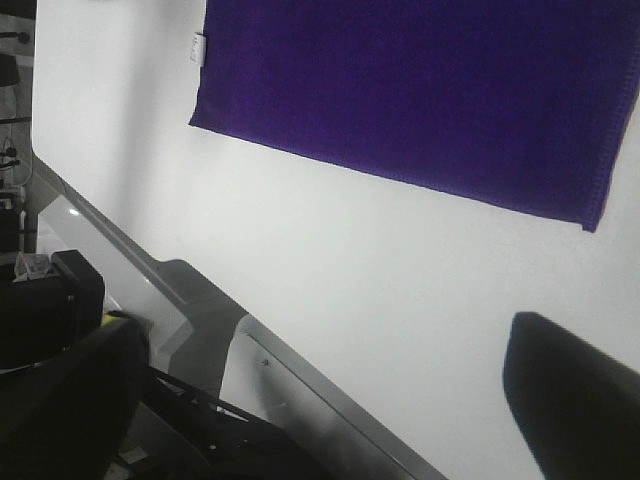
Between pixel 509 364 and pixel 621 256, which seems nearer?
pixel 509 364

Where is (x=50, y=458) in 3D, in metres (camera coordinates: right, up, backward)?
(-0.044, -0.039, -0.083)

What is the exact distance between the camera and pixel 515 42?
0.253 metres

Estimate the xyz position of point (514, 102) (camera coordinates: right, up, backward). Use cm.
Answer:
(9.9, 6.1, -25.6)

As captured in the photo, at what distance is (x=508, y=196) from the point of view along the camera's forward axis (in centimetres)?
26.3

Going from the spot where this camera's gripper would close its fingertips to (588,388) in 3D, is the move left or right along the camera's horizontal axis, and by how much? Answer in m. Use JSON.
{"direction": "right", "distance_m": 0.047}

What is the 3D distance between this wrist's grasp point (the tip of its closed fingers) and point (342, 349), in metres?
0.242

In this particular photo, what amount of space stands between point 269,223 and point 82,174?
0.364 metres

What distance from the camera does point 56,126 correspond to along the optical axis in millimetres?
687

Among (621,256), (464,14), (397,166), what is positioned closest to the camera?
(621,256)

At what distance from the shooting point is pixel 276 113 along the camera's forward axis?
37.4cm

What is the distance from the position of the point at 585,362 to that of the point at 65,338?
0.615 metres

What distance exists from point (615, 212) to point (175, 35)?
0.391 meters

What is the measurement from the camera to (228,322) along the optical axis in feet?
3.316

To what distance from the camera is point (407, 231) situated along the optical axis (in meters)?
0.307

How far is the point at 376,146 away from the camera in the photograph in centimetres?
31.5

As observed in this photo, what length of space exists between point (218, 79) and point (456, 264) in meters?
0.253

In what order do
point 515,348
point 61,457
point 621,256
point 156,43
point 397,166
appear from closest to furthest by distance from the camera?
point 61,457 < point 515,348 < point 621,256 < point 397,166 < point 156,43

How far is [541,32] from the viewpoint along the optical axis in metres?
0.245

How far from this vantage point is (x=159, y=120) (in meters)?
0.497

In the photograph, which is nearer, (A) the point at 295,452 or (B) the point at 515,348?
(B) the point at 515,348

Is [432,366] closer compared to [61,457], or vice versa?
[61,457]

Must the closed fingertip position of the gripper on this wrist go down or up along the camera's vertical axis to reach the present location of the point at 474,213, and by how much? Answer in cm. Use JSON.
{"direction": "up", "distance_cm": 3.6}

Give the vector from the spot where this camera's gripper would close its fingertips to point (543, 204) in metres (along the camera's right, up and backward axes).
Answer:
(0.111, 0.040, -0.131)

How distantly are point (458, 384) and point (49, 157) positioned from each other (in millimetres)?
652

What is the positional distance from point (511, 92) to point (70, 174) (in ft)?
1.947

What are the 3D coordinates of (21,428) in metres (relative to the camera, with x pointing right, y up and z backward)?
(-0.045, -0.031, -0.075)
